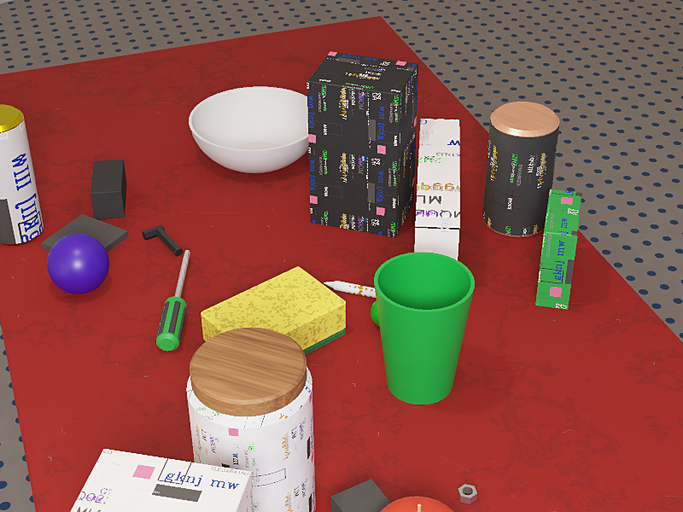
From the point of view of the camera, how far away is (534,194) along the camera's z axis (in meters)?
1.139

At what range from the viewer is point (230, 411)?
30.22 inches

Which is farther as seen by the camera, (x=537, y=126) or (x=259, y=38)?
(x=259, y=38)

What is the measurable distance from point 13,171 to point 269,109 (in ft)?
1.080

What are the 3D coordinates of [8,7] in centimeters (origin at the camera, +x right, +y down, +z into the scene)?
(-97.4, -72.7, 342.8)

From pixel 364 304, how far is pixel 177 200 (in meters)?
0.265

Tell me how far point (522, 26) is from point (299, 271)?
7.859 ft

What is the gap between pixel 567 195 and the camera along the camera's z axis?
108.1cm

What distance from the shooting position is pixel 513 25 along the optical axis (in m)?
3.304

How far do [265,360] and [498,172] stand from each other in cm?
42.5

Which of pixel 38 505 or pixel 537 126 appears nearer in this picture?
pixel 38 505

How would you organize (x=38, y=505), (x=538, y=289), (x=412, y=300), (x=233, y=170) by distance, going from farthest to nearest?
1. (x=233, y=170)
2. (x=538, y=289)
3. (x=412, y=300)
4. (x=38, y=505)

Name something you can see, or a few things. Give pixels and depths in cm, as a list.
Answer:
- nut (467, 490): 89.1 cm

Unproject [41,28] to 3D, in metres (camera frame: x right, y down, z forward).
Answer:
(-0.846, -0.641, 3.306)

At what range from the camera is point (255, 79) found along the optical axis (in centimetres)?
145.6

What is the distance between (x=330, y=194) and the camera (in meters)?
1.167

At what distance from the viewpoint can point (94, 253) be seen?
107.3cm

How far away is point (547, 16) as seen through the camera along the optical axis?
3350mm
